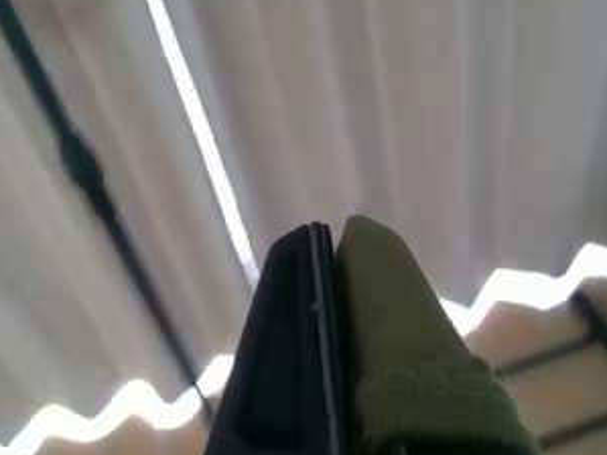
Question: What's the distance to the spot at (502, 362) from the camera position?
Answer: About 128 cm.

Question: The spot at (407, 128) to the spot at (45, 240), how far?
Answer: Approximately 59 cm.

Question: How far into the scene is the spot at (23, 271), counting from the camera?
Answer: Estimated at 106 cm.

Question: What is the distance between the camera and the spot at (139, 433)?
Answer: That's 132 cm.

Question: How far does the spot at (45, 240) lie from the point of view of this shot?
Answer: That's 103 cm.

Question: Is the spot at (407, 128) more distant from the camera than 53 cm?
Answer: yes

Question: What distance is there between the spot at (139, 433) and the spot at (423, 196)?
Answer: approx 74 cm

